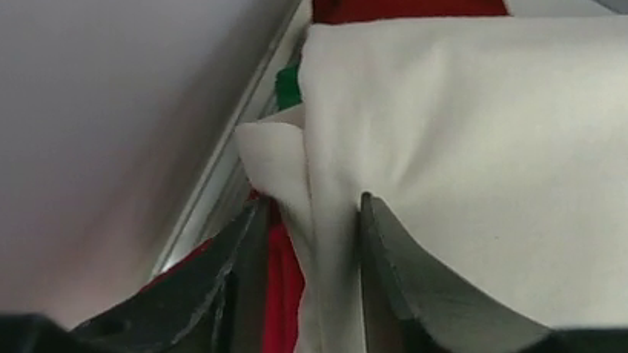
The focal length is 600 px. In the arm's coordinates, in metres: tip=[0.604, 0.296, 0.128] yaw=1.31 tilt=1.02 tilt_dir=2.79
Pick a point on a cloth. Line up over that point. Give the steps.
Cloth: at (598, 168)
Going straight down, the gripper lands at: (306, 190)
Gap right in the picture ≈ 0.081 m
Gap up in the picture ≈ 0.006 m
Picture right, in the arm's axes = (cos(yaw), sin(yaw)) = (cos(1.31), sin(1.31)) = (0.258, 0.966)
Picture up, in the arm's axes = (-sin(yaw), cos(yaw)) = (-0.966, 0.258)
Move = gap right × picture right + gap up × picture up = 0.081 × (0.258, 0.966) + 0.006 × (-0.966, 0.258) = (0.015, 0.080) m
Goal = tip + move = (0.604, 0.296) + (0.015, 0.080) = (0.619, 0.376) m
Distance to move = √(0.015² + 0.080²) = 0.081 m
Lined up already (within 0.02 m)? 0.081 ≥ 0.02, so no
